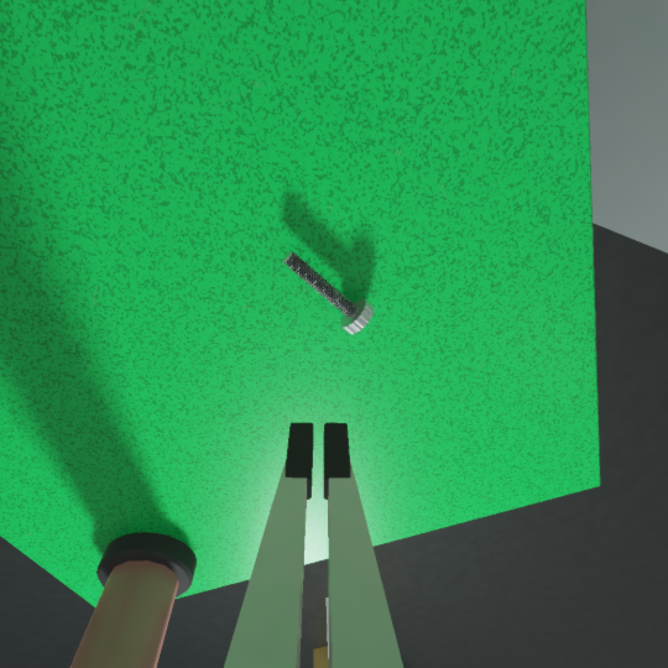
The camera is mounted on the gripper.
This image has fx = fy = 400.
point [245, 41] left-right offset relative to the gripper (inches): left by 1.4
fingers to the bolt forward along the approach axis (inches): 5.1
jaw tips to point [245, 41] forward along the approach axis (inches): 5.5
